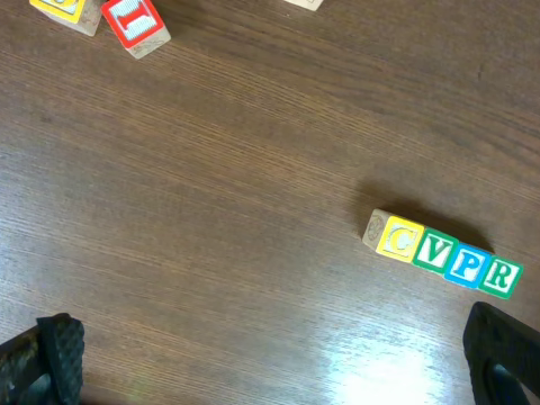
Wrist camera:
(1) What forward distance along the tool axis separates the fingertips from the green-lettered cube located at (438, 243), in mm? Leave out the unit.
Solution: 159
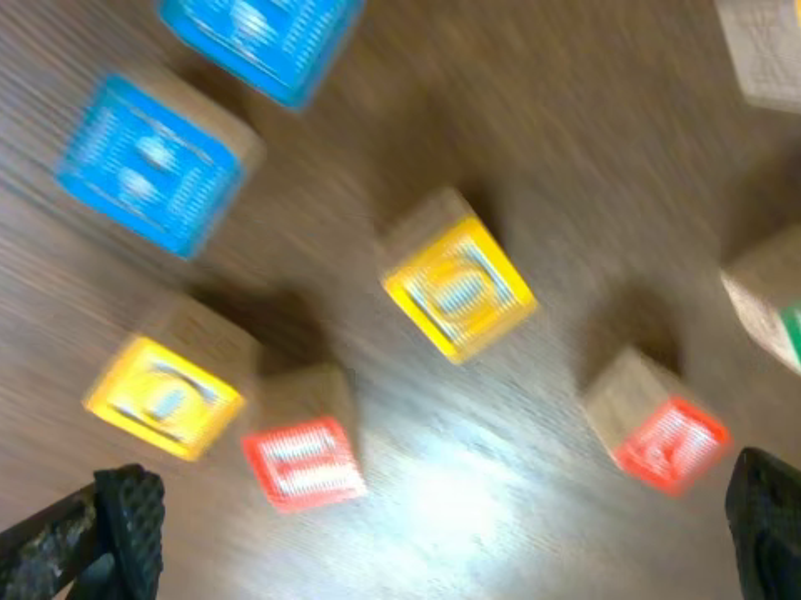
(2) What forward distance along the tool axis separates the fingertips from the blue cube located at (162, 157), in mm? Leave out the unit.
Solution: 52
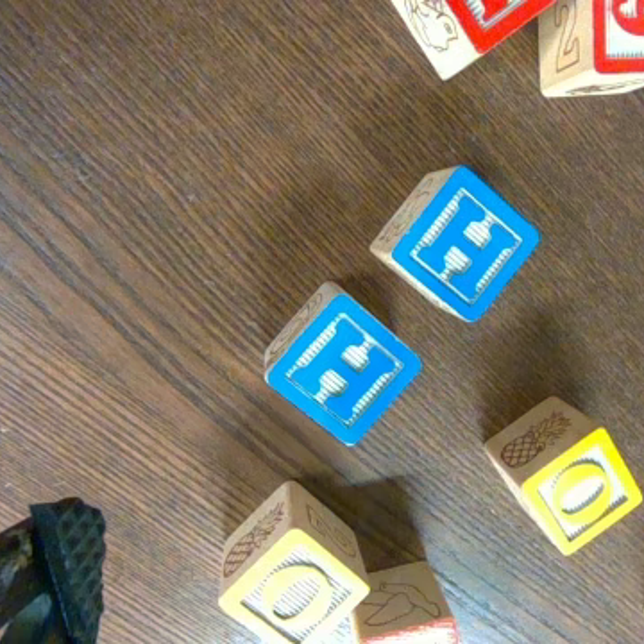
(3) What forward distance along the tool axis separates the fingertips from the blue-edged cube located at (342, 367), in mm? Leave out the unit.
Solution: 58
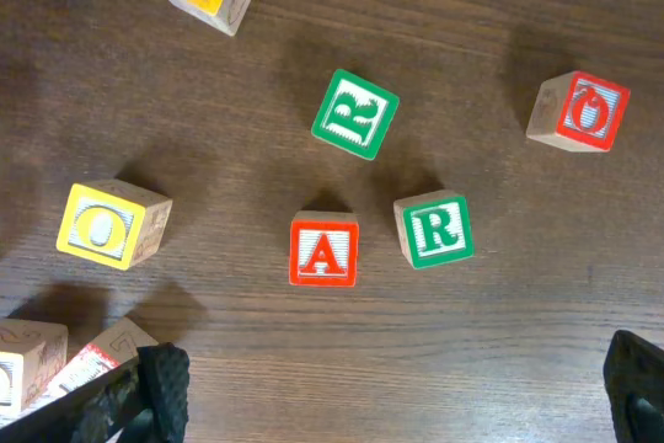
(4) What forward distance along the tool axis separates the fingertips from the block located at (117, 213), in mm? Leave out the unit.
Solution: 82
